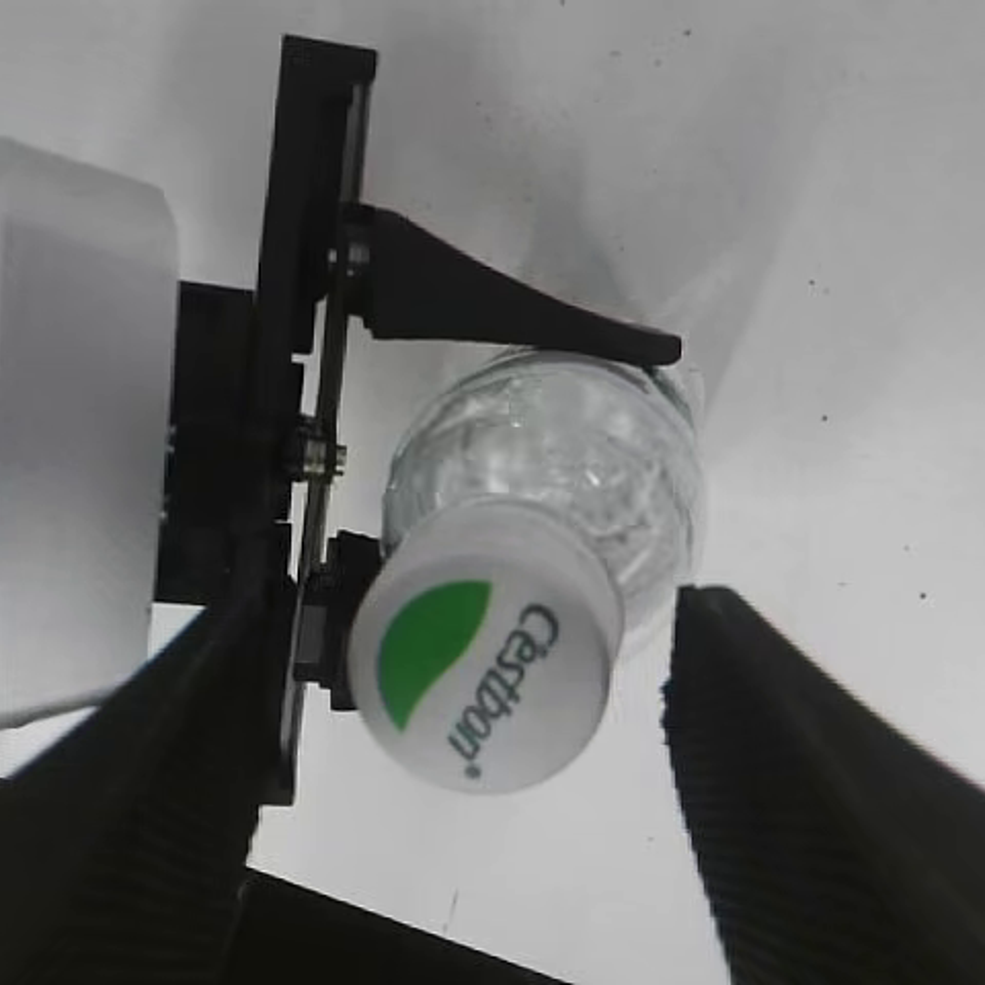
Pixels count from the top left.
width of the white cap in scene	1.3 inches.
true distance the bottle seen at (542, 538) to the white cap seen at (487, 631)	0.5 inches.
